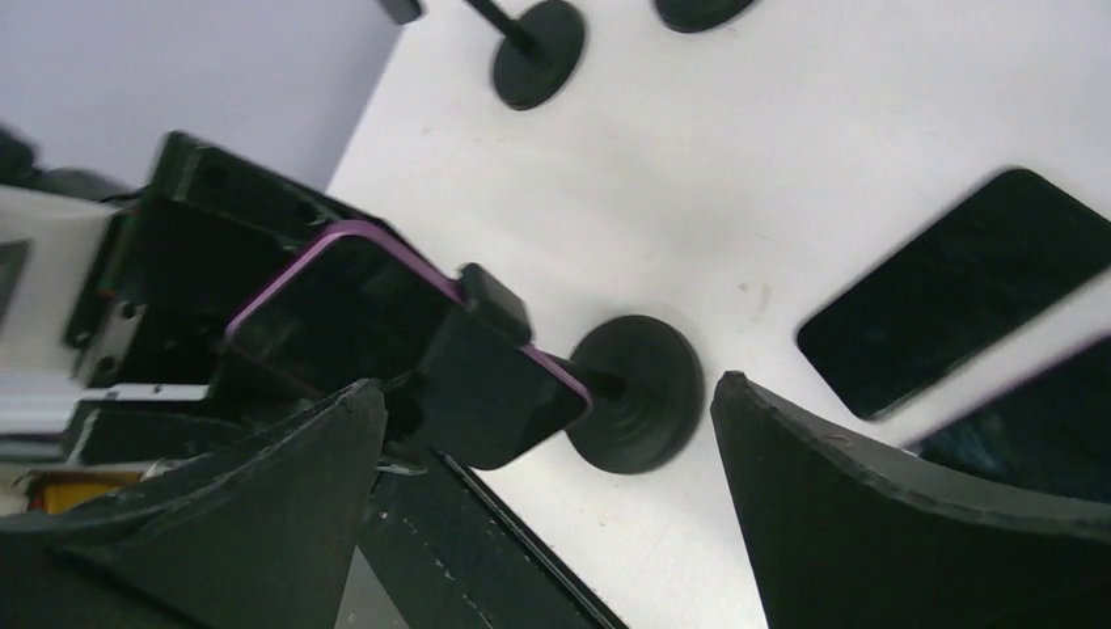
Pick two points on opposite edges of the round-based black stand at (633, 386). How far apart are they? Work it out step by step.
Actual size ≈ 10.9 cm
Edge pixels: (631, 316), (637, 472)
Size in pixels = √((637 - 631)² + (472 - 316)²) = 156 px
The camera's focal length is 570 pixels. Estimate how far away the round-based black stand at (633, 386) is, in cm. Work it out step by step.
Distance = focal length · actual size / size in pixels = 570 · 10.9 / 156 = 39.8 cm
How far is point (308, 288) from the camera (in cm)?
19.3
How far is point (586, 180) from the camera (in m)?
0.486
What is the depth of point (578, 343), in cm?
43.6
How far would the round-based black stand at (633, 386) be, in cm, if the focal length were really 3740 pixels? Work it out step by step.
Distance = focal length · actual size / size in pixels = 3740 · 10.9 / 156 = 261.3 cm
